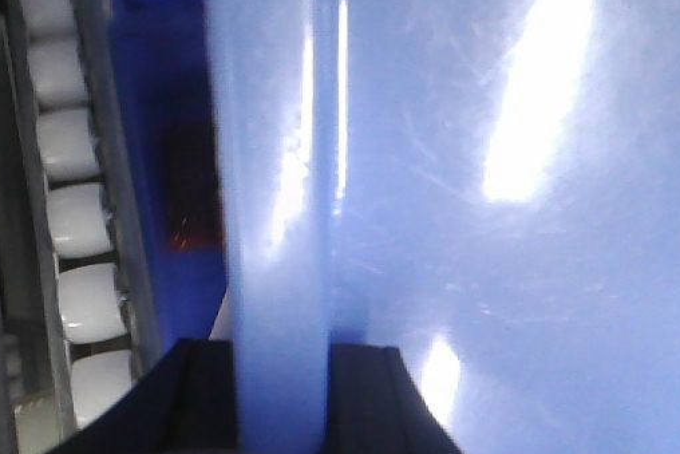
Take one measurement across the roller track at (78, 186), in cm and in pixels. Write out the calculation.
Physical size ≈ 4.4 cm
Edge pixels: (29, 193), (124, 180)
Size in pixels = √((124 − 29)² + (193 − 180)²) = 96 px
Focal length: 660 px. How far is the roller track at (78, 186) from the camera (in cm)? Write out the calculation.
Distance from the camera = focal length × physical size ÷ size in pixels = 660 × 4.4 ÷ 96 = 30.3 cm
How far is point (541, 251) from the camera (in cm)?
14.9
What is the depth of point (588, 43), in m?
0.139
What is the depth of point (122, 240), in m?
0.275
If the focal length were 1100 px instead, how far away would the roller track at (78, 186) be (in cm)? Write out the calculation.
Distance from the camera = focal length × physical size ÷ size in pixels = 1100 × 4.4 ÷ 96 = 50.4 cm
